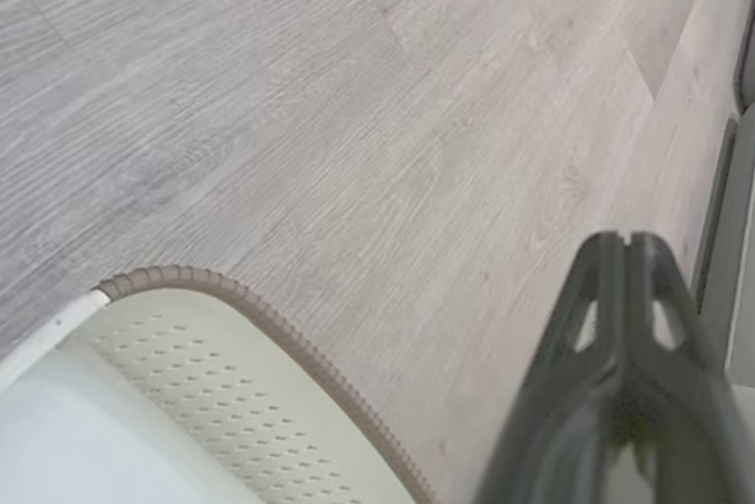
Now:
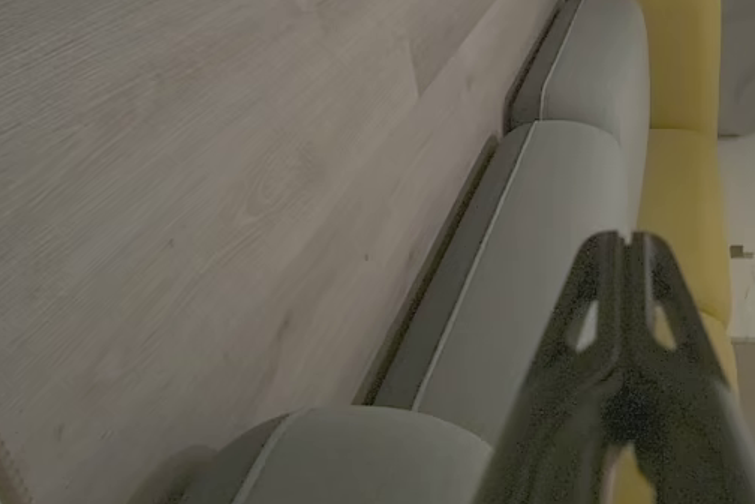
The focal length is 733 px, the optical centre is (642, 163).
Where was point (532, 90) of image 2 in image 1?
out of view
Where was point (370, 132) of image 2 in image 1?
[623, 142]
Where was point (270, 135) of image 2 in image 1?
[541, 166]
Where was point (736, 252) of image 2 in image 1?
out of view
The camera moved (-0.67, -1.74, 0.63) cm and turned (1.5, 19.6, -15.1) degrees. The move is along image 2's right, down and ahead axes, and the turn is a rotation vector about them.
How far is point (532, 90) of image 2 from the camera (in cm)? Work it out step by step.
Match in image 1: out of view, so can't triangulate
Depth ≈ 210.5 cm
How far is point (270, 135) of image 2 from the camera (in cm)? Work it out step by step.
Match in image 1: (541, 166)
Lens distortion: small
Without the rotation = (541, 166) rotated by (-1.5, -19.6, 15.1) degrees = (265, 121)
Shift in y = 121 - 135 = -14 px
Pixels from centre = 121 - 163 = -42 px
Depth = (focal length · move down - pixels from centre · move ahead) / shift = (733 · (-1.74) - (-42) · 0.63) / (-14) = (-1275.42 - (-26.46)) / (-14) = -1248.96 / (-14) = 89.2 cm
